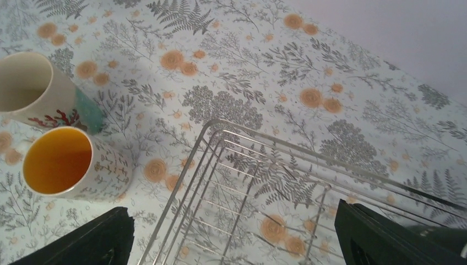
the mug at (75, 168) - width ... 9 centimeters
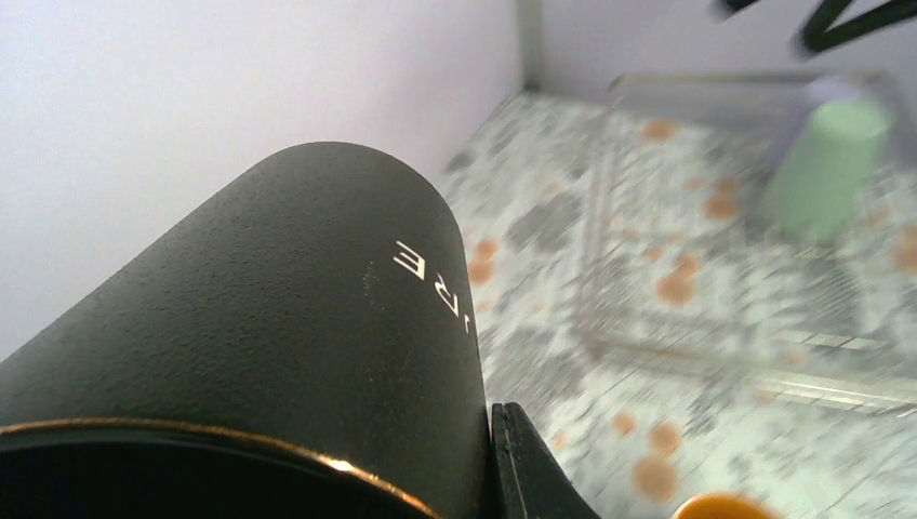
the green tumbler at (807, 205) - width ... 8 centimeters
